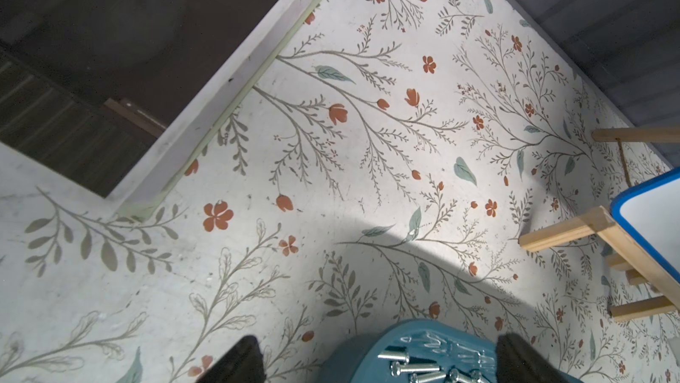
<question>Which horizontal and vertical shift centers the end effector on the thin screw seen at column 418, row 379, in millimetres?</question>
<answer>30 millimeters right, then 122 millimeters down</answer>
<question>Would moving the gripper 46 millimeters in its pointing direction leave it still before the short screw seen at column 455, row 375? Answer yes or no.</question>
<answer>yes</answer>
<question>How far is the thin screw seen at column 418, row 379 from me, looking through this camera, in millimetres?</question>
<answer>207 millimeters</answer>
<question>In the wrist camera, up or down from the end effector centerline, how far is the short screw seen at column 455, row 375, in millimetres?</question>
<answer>134 millimeters down</answer>
